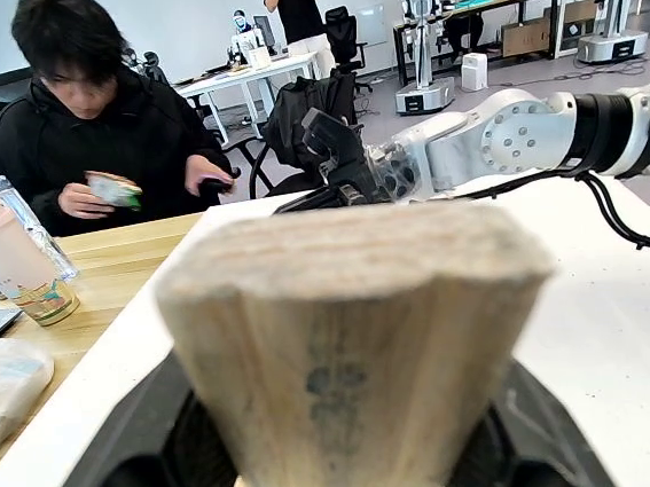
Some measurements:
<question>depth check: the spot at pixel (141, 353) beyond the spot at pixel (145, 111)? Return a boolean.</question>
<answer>false</answer>
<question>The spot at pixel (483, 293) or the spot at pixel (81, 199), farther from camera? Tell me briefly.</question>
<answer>The spot at pixel (81, 199), by depth.</answer>
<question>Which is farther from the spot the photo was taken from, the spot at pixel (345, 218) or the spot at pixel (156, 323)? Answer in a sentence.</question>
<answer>It would be the spot at pixel (156, 323).</answer>
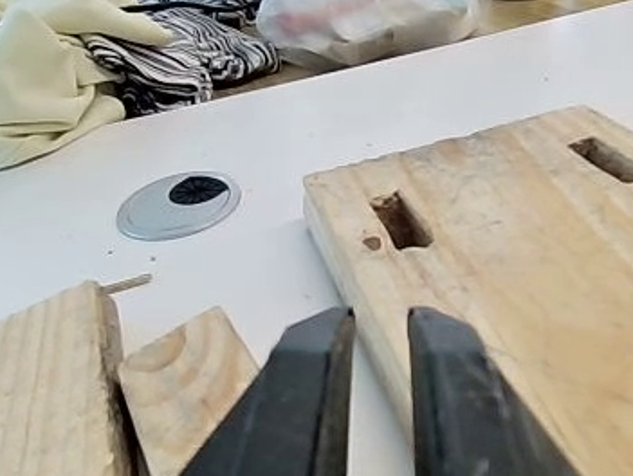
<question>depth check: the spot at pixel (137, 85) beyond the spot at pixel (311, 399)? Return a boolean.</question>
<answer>true</answer>
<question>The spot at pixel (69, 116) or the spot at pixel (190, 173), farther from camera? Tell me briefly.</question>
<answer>The spot at pixel (69, 116), by depth.</answer>
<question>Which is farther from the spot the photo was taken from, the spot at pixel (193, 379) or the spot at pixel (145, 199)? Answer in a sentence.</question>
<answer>It would be the spot at pixel (145, 199).</answer>
